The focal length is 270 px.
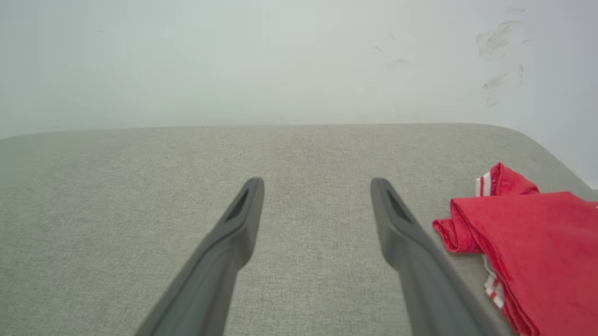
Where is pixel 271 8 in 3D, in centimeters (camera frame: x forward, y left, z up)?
(53.6, 5.4, 31.7)

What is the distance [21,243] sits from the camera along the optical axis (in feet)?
0.95

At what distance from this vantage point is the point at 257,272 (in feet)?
0.78

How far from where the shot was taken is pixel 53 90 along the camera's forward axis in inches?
27.50

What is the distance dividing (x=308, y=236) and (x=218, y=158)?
0.20 metres

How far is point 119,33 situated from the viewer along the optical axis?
0.60 metres

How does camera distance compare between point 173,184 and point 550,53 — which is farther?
point 550,53

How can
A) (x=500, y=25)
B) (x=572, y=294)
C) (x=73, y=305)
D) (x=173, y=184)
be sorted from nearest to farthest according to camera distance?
(x=572, y=294) → (x=73, y=305) → (x=173, y=184) → (x=500, y=25)

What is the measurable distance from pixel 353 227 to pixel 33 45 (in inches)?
33.42

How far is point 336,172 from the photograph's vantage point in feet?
1.14

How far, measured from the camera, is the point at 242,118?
67.0cm

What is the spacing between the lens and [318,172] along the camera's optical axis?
1.147ft

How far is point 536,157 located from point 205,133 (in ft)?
1.71

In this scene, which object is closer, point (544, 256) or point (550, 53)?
point (544, 256)

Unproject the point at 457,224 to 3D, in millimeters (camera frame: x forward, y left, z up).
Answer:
(238, -146, -52)

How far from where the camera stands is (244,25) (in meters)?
0.56

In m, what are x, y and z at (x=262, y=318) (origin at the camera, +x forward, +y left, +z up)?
(0.209, 0.028, -0.117)

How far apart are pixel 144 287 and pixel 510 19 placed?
72.1 centimetres

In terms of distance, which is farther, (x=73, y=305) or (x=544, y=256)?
(x=73, y=305)

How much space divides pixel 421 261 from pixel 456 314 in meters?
0.01

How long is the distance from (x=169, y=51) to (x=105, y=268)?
0.51 metres

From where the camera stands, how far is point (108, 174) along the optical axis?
38.3cm

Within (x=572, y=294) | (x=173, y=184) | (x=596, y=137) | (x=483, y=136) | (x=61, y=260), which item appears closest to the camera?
(x=572, y=294)
